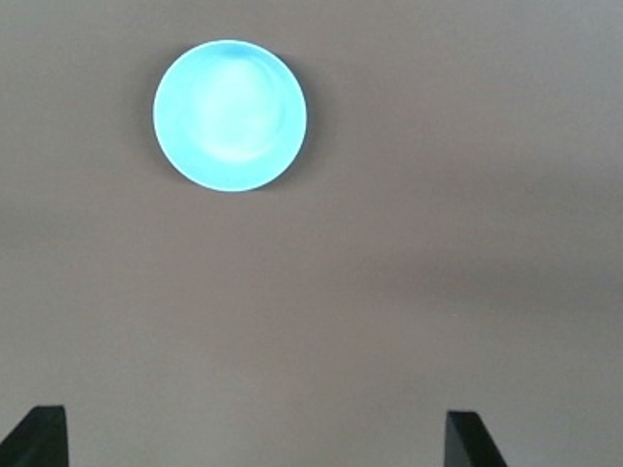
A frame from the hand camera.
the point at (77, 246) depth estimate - 57.7 cm.
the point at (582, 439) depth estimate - 65.8 cm.
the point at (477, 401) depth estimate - 64.0 cm.
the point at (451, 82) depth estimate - 53.5 cm.
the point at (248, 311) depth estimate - 60.3 cm.
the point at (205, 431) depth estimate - 64.7 cm.
